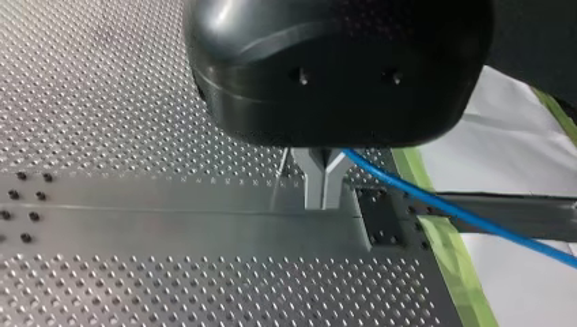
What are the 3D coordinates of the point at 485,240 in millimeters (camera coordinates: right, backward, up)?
(277, -600, -92)

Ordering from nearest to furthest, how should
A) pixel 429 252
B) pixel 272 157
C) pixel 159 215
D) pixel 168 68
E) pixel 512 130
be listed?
pixel 159 215
pixel 429 252
pixel 272 157
pixel 168 68
pixel 512 130

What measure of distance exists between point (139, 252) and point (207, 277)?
0.280ft

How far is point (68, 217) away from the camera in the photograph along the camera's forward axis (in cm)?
50.0

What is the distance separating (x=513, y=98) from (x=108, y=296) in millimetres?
886

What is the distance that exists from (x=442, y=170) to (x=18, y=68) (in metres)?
0.704

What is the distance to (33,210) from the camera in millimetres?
496

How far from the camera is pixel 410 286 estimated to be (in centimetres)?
53.0

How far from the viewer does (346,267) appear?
530mm

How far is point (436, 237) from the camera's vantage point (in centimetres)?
58.9

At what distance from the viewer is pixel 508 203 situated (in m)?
0.683

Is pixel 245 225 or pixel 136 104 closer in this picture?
pixel 245 225

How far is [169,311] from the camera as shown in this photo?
0.449 metres

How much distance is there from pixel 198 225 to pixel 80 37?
0.450 meters

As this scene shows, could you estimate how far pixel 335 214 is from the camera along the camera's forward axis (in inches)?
23.08

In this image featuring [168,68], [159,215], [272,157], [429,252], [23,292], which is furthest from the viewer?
[168,68]

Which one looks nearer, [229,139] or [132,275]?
[132,275]

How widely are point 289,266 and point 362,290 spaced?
96 mm

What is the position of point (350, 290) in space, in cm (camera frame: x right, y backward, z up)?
(7.1, -51.0, -14.1)

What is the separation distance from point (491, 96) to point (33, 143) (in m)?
0.869

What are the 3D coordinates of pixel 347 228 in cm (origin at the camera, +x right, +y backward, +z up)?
(7.6, -57.4, -7.2)

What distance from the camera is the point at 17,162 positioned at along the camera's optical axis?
1.760ft
